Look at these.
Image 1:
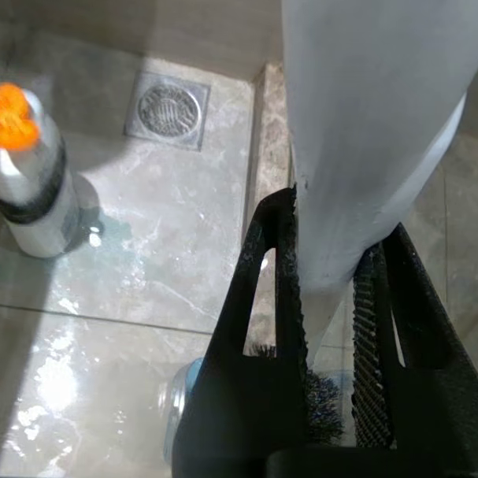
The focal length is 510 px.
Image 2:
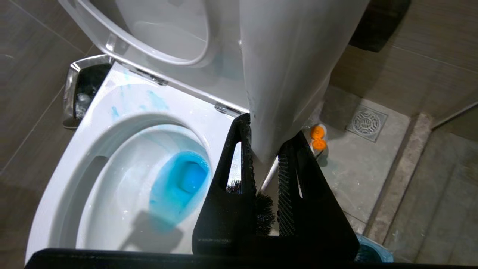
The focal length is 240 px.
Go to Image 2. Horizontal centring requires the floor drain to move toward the left.
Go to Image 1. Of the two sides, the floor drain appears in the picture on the left.
